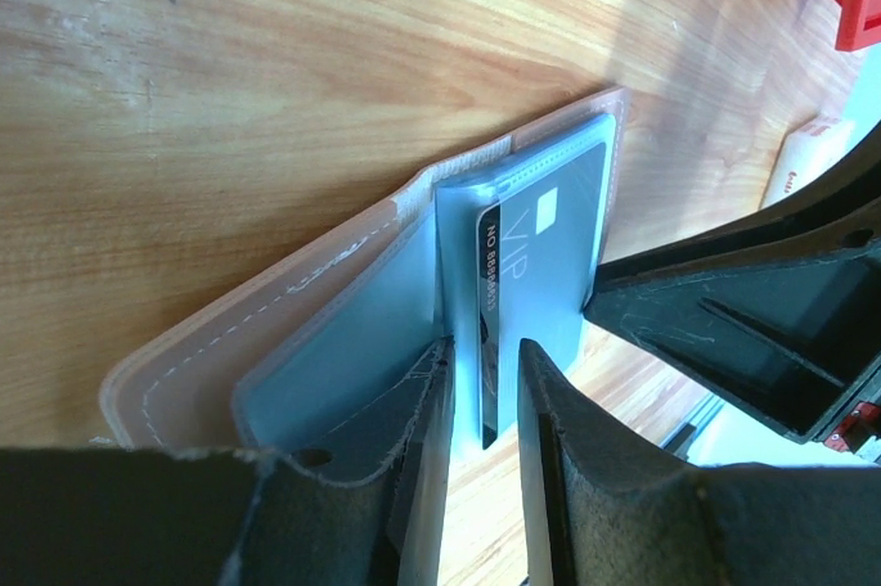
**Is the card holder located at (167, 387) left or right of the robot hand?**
Left

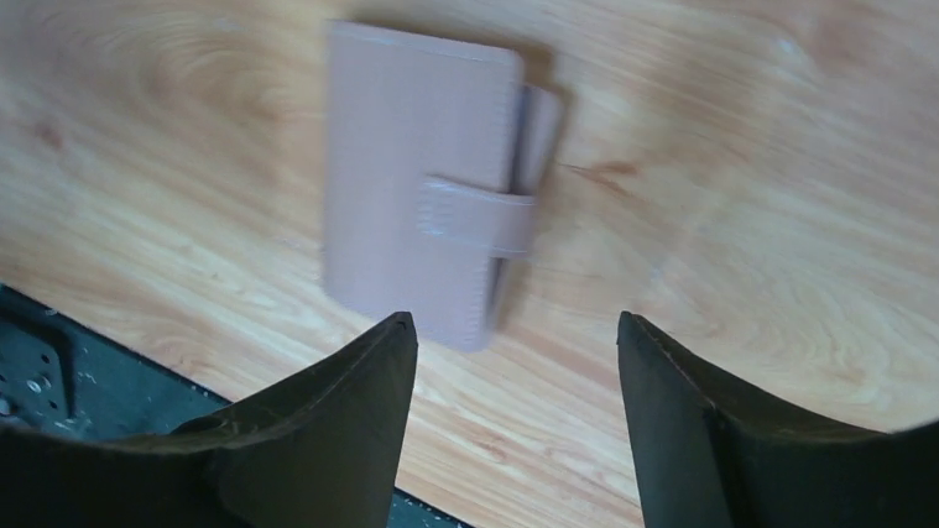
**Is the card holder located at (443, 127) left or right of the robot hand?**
Left

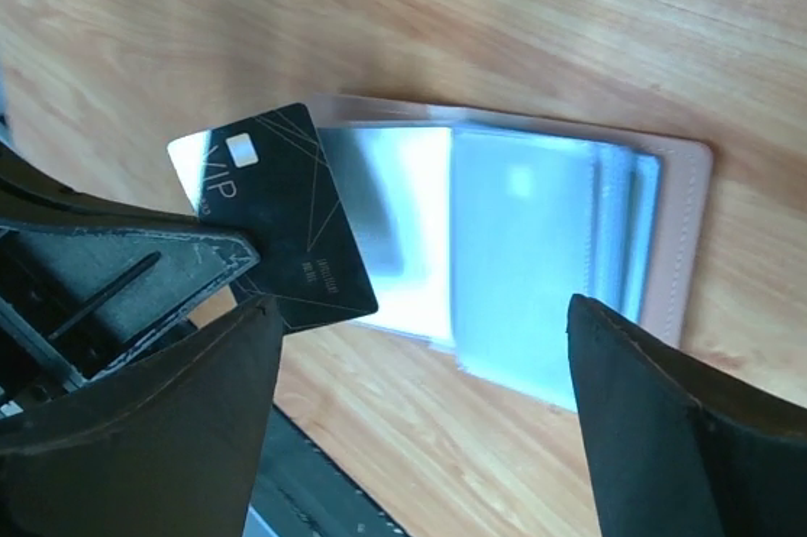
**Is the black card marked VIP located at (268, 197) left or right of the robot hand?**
Left

